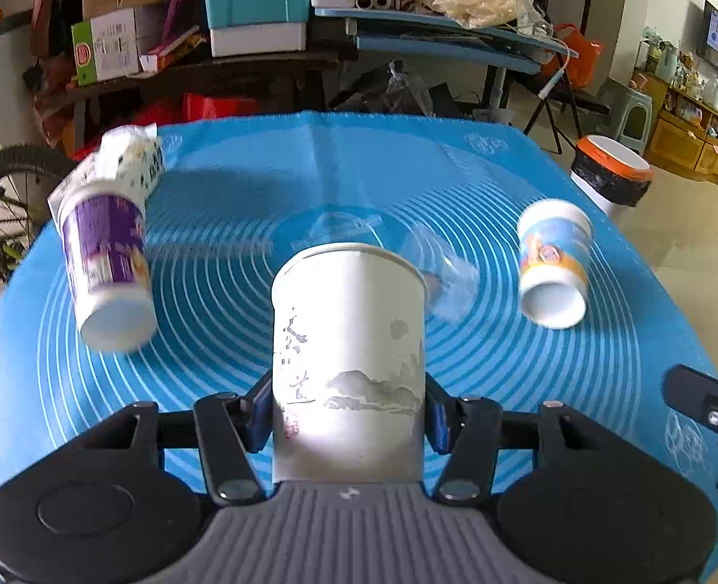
So how far away from us is point (139, 355) in this picture?

21.4 centimeters

Is the purple-and-white cup near (108, 268) out past 8 centimeters from the camera? Return a boolean.

true

When you look at this photo, can you tell me which of the two, point (622, 306) or point (428, 42), is positioned farther away from the camera that took it?

point (428, 42)

Distance of the patterned tissue pack near (135, 159) from the lens?

30.7 centimeters

What depth does the camera see the blue mat near (249, 171) at?

38.4 centimeters

Give me the depth of point (239, 96).

93.3 centimeters

Looking at this photo, what's the depth of point (395, 110)?

90.6 centimeters

